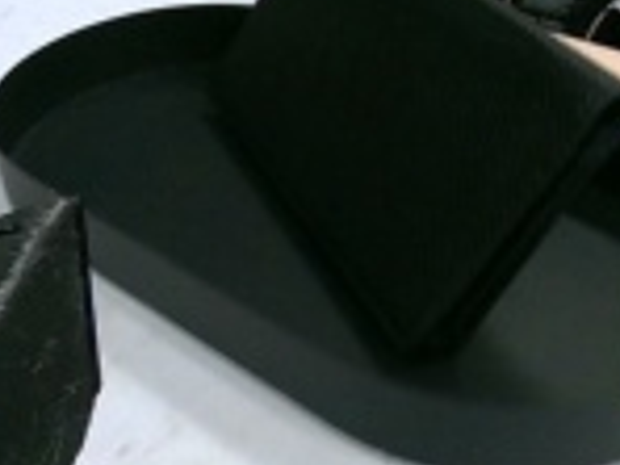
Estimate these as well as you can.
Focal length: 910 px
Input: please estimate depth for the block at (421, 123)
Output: 28.9 centimeters.
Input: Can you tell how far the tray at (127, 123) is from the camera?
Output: 39.9 centimeters.
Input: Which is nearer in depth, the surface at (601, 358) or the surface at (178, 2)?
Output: The surface at (601, 358).
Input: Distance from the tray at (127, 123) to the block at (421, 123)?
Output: 15.8 centimeters.
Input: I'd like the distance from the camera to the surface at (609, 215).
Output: 33.2 centimeters.
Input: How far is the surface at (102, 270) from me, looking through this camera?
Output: 31.2 centimeters.
